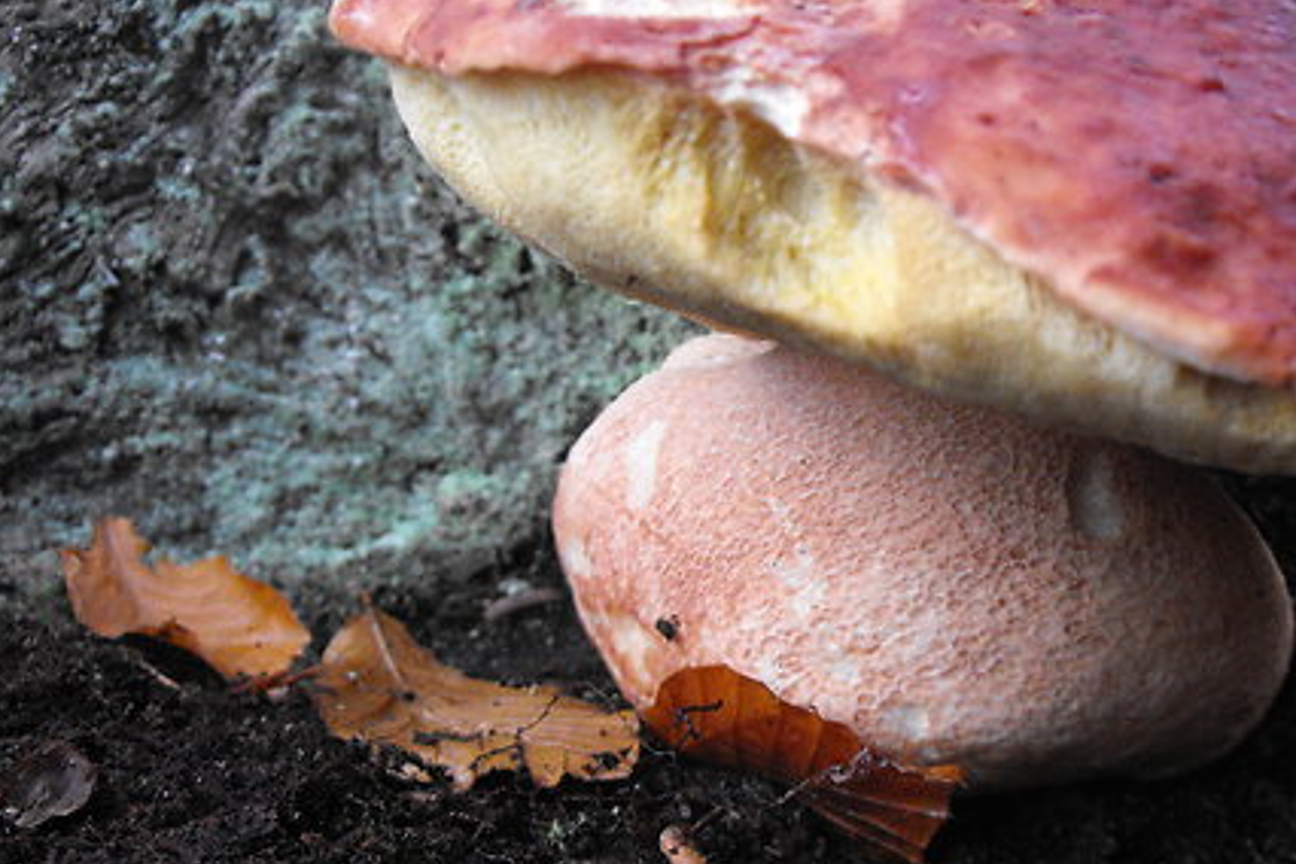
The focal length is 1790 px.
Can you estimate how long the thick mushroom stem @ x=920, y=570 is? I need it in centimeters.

Roughly 9.0 centimeters.

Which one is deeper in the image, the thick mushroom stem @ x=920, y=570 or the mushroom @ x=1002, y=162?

The thick mushroom stem.

